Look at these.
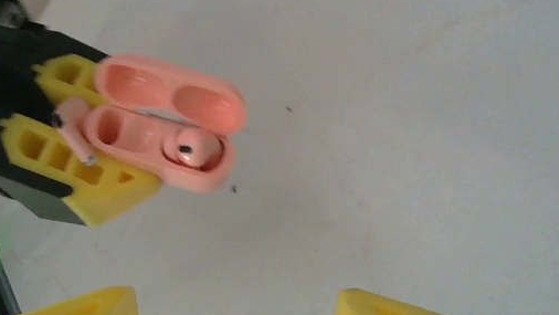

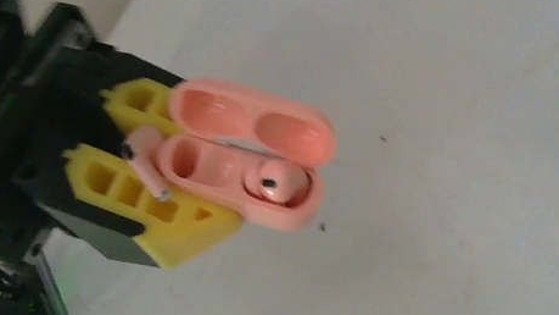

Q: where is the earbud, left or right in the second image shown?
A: left
